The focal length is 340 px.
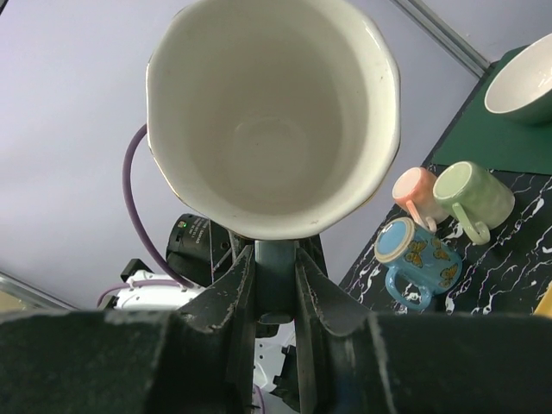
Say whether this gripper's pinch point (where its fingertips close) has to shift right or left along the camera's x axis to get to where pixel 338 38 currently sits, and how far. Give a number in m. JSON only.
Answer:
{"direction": "right", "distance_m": 0.021}

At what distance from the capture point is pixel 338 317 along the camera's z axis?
0.074 m

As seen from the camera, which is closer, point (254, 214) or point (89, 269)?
point (254, 214)

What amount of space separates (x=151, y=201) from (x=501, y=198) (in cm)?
67.8

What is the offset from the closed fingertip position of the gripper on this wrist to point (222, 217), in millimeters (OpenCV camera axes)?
(-17, -17, -40)

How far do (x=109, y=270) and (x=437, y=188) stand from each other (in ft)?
2.335

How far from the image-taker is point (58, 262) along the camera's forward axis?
2.485ft

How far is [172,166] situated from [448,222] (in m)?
0.613

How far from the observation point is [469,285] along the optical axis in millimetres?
499

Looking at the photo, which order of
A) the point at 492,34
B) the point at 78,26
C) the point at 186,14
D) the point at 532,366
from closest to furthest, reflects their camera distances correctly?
the point at 532,366 → the point at 186,14 → the point at 78,26 → the point at 492,34

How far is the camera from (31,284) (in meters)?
0.758

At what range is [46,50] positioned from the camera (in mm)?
678

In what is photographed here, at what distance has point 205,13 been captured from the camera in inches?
4.00

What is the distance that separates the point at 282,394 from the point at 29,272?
0.633 meters

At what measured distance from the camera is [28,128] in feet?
2.292

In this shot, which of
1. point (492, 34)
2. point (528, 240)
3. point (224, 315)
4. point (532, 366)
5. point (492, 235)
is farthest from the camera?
point (492, 34)

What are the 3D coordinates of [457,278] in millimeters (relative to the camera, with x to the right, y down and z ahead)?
(279, 105, 525)

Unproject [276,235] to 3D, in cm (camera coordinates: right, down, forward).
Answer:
(-0.1, 0.8, 10.7)

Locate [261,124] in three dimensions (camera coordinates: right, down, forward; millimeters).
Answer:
(-7, -36, 140)

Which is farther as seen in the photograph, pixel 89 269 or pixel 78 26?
pixel 89 269

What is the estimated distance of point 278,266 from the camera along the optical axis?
0.128 meters

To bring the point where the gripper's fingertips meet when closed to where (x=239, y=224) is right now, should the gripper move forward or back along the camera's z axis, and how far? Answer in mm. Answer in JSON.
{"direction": "back", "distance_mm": 40}

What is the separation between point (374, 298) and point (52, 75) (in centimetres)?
80.2

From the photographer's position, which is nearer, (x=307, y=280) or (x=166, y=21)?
(x=307, y=280)

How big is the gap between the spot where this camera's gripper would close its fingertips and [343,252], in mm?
719

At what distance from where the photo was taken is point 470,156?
2.171 ft

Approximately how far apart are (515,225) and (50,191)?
879mm
